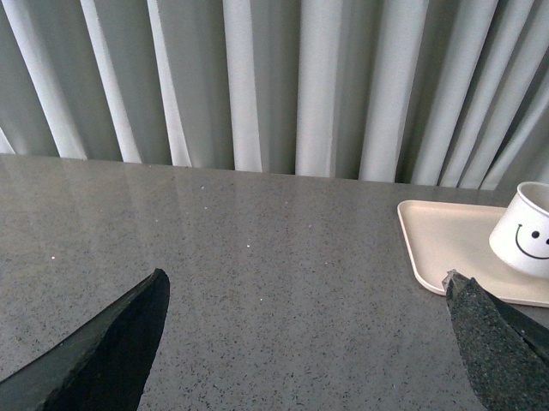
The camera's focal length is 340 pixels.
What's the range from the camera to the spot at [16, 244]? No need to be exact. Depth: 51 cm.
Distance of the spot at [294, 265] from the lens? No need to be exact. 47 cm, roughly.
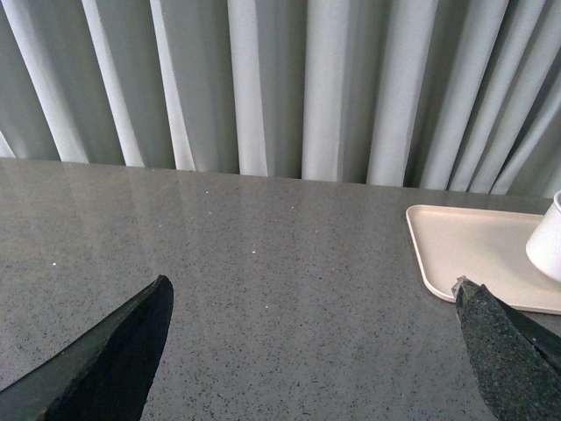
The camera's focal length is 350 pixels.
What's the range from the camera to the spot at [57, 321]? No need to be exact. Depth: 39 cm.
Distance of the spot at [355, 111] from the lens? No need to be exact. 64 cm, roughly.
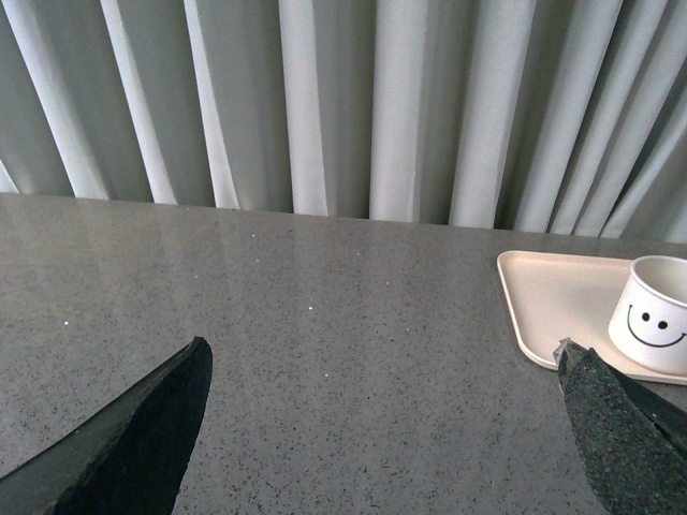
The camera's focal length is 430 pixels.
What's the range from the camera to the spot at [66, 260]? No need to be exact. Depth: 60 cm.
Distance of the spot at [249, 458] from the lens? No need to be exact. 34 cm, roughly.
